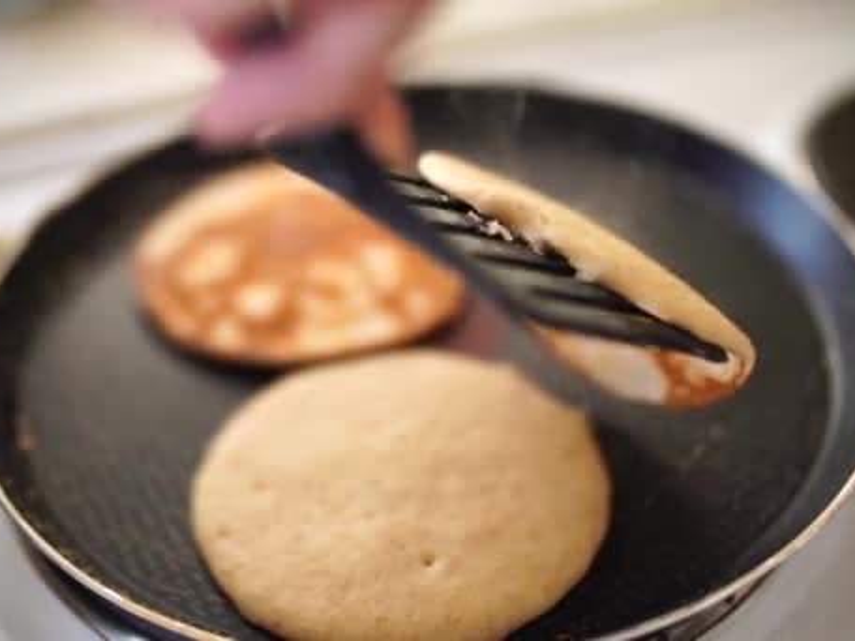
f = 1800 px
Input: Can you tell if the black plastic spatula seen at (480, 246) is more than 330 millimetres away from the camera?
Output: yes
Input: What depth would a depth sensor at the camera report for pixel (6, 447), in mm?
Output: 513
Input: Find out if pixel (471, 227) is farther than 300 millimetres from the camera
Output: yes
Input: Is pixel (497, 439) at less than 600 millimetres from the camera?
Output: yes
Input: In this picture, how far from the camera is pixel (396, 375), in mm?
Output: 531
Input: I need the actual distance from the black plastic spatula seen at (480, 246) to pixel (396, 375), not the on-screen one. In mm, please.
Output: 82
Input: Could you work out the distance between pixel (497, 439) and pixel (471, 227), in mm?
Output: 81
